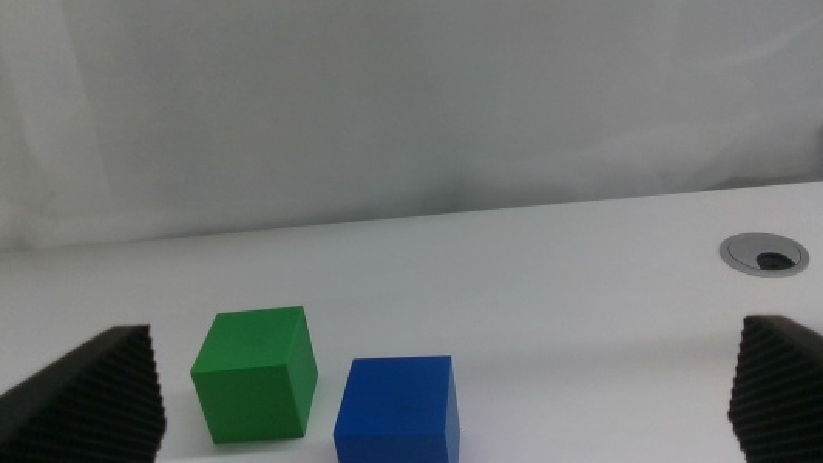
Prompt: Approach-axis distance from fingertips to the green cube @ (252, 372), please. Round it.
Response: 20 centimetres.

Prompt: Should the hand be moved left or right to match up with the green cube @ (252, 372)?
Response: Left.

